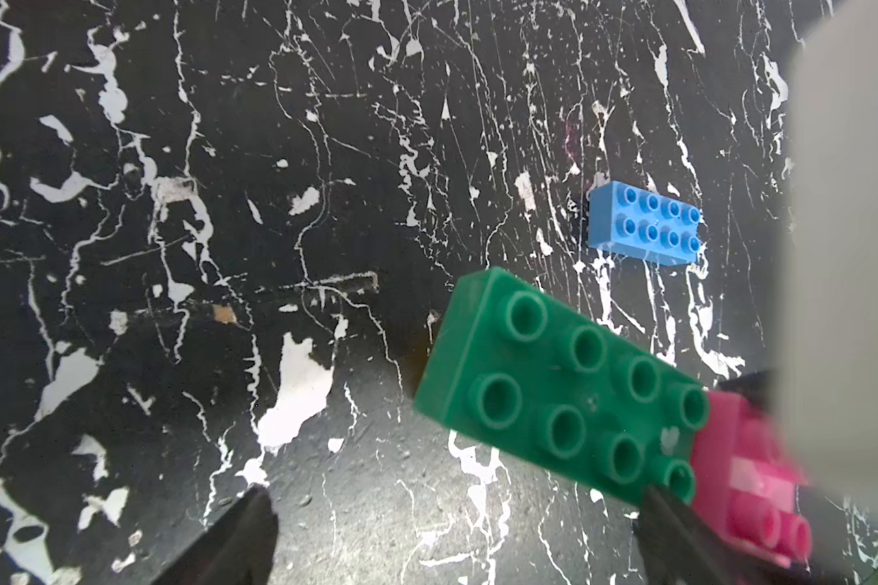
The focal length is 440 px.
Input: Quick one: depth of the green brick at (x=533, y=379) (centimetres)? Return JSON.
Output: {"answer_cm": 8.7}
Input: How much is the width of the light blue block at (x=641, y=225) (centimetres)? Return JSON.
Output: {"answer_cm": 3.6}
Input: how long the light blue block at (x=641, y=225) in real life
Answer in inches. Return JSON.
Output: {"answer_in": 2.6}
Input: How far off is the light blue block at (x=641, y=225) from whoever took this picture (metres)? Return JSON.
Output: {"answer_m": 0.237}
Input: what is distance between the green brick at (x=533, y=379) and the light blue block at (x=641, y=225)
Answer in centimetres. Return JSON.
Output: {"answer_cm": 17.6}
